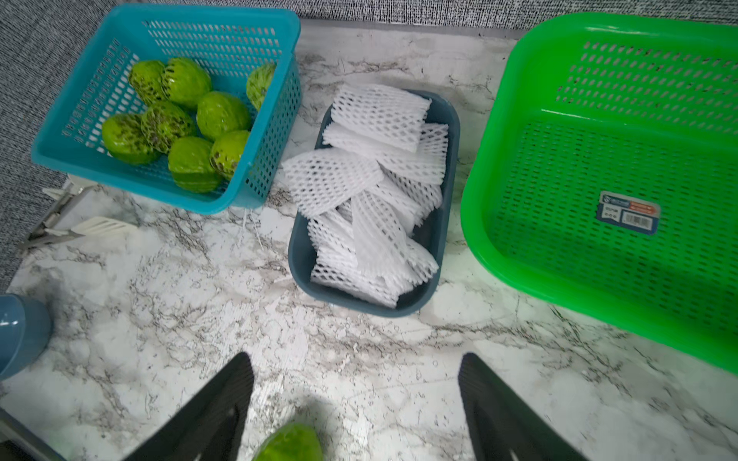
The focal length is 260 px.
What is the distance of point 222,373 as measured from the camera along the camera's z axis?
0.081m

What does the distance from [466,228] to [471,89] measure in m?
0.240

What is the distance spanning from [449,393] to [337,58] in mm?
477

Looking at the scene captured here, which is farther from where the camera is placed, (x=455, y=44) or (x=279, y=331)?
(x=455, y=44)

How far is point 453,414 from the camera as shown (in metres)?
0.280

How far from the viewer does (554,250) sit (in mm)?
293

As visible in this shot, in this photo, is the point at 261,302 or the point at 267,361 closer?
the point at 267,361

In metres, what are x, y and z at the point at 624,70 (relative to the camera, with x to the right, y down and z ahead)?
(0.278, -0.150, 0.269)

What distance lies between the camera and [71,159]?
376 millimetres

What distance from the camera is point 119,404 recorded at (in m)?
0.354

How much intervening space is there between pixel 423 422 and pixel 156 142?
0.507m

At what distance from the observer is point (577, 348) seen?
274mm

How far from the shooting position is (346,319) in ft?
1.076

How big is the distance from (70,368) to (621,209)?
76.4cm

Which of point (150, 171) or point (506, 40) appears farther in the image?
point (150, 171)

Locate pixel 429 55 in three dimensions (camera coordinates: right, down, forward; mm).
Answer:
(108, -243, 399)

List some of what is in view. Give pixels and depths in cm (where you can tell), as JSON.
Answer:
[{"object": "grey tray", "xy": [441, 227], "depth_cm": 26.5}, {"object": "blue basket", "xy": [208, 38], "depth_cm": 39.8}, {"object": "foam nets", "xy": [374, 188]}]

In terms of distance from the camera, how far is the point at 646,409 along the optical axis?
0.825ft
